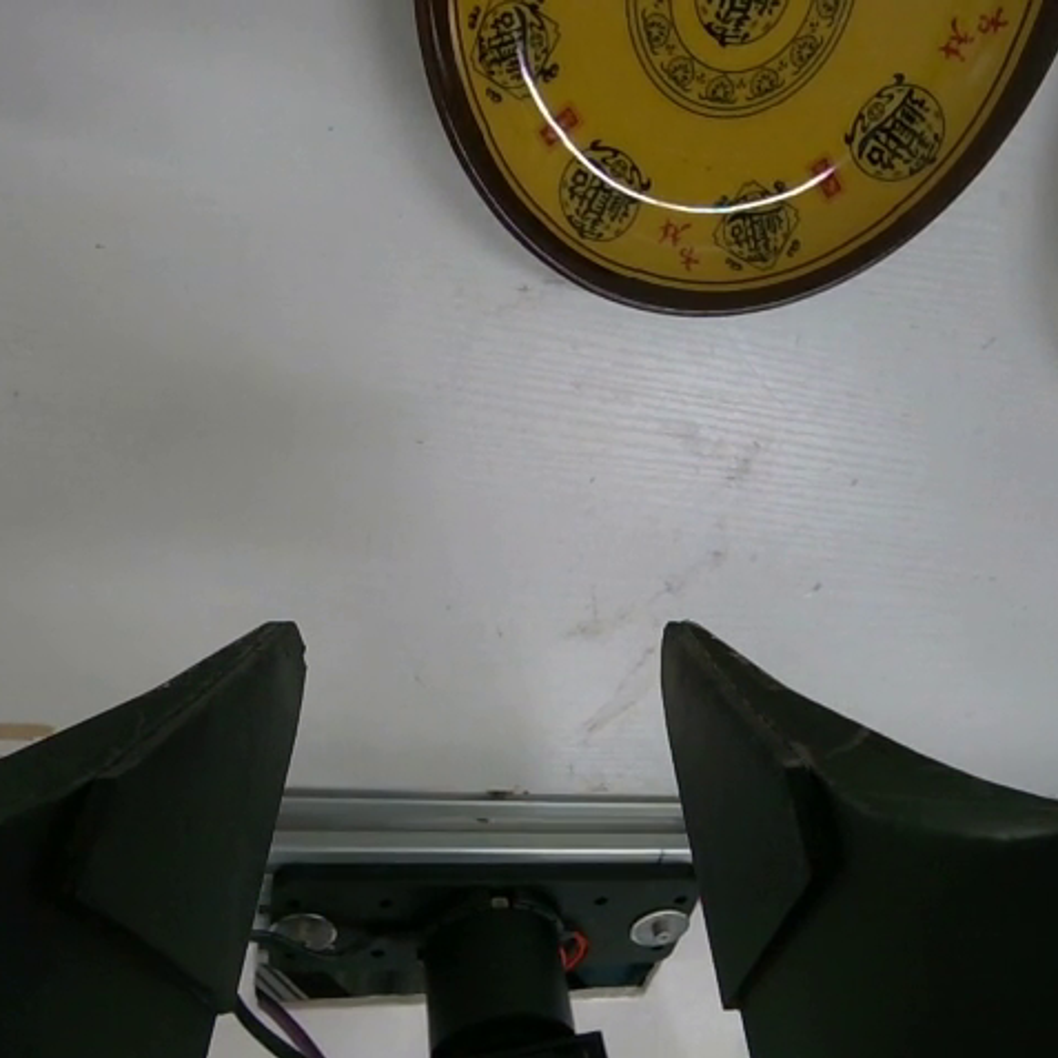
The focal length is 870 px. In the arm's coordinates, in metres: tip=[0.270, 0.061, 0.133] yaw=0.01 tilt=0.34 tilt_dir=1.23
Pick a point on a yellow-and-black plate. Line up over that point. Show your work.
Yellow-and-black plate: pixel (704, 156)
Spot straight below the gripper: (439, 376)
Error right in the image ≈ 0.069 m
Error up in the image ≈ 0.058 m
Image right, in the arm's axes = (cos(yaw), sin(yaw)) = (cos(0.01), sin(0.01)) = (1.000, 0.010)
Image up, in the arm's axes = (-sin(yaw), cos(yaw)) = (-0.010, 1.000)
Move = error right × image right + error up × image up = 0.069 × (1.000, 0.010) + 0.058 × (-0.010, 1.000) = (0.068, 0.059) m
Target = tip + move = (0.270, 0.061) + (0.068, 0.059) = (0.338, 0.120) m
Length of the move = √(0.068² + 0.059²) = 0.090 m
Lined up before moving (within 0.02 m)? 0.090 ≥ 0.02, so no
